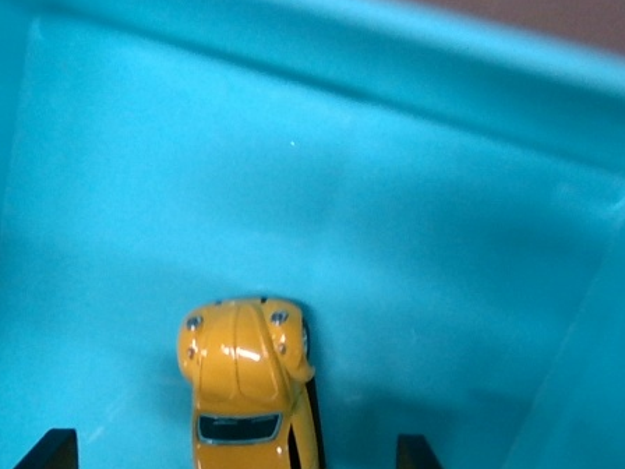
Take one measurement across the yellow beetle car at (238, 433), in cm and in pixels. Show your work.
True span: about 4.5 cm
Edges: (193, 440), (318, 422)
Span in pixels = sqrt((318 - 193)^2 + (440 - 422)^2) = 126 px
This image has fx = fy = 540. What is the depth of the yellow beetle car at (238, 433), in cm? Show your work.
Distance = focal length * true span / span in pixels = 540 * 4.5 / 126 = 19.3 cm
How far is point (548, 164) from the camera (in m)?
0.176
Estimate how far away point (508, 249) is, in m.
0.184
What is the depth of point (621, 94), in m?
0.095
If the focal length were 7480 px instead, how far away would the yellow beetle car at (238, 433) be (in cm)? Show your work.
Distance = focal length * true span / span in pixels = 7480 * 4.5 / 126 = 267.1 cm
